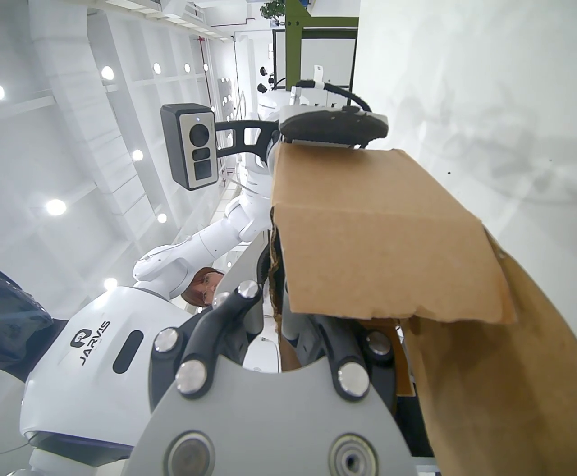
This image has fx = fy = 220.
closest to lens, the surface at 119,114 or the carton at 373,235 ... the carton at 373,235
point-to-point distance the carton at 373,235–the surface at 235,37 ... 717.4 cm
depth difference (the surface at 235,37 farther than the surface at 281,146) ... 508.5 cm
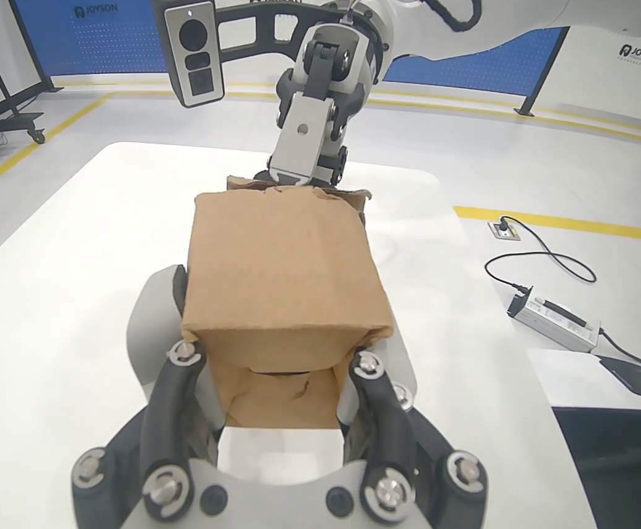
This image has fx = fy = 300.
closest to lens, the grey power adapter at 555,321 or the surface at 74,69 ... the grey power adapter at 555,321
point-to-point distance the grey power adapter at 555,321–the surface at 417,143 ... 159.1 cm
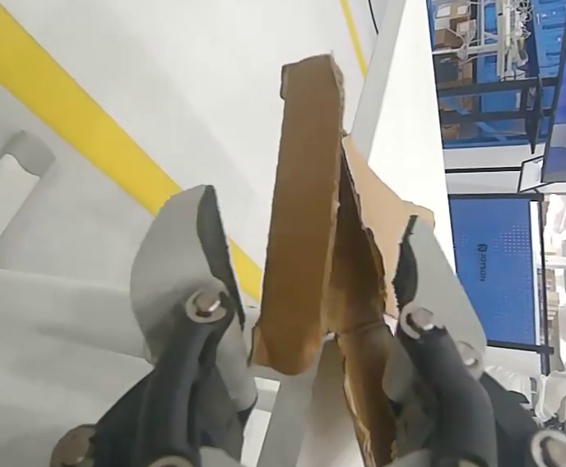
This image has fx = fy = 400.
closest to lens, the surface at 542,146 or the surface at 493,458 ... the surface at 493,458
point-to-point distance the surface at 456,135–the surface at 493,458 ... 366.4 cm
